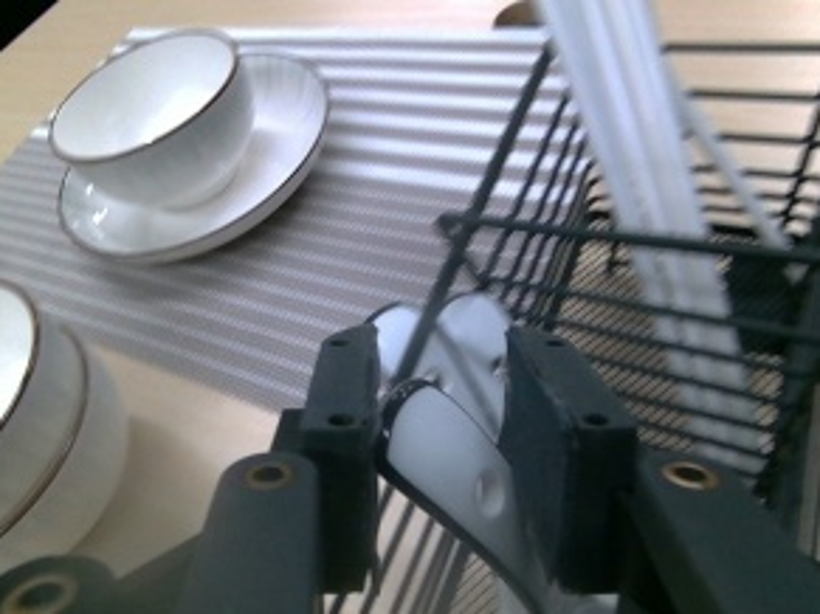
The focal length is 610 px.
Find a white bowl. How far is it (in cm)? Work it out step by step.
Pixel: (162, 80)
Opposite edges: (52, 118), (252, 118)
Apparent span = 252 - 52 = 200 px
True span ~ 11.9 cm
Distance = focal length * true span / apparent span = 610 * 11.9 / 200 = 36.3 cm
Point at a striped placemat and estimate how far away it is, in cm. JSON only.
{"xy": [224, 316], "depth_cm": 32.8}
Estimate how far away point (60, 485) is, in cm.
21.9
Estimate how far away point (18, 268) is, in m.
0.405
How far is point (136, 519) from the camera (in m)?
0.272
